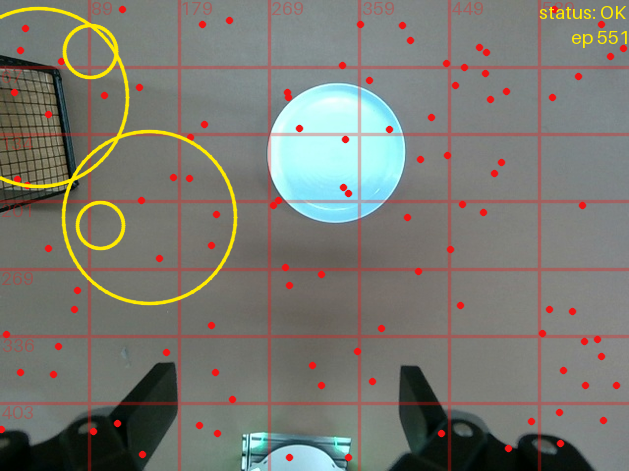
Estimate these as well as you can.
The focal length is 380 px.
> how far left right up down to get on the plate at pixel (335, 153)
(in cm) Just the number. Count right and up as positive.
(4, 13)
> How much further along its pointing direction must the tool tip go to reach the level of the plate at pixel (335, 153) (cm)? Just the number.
38
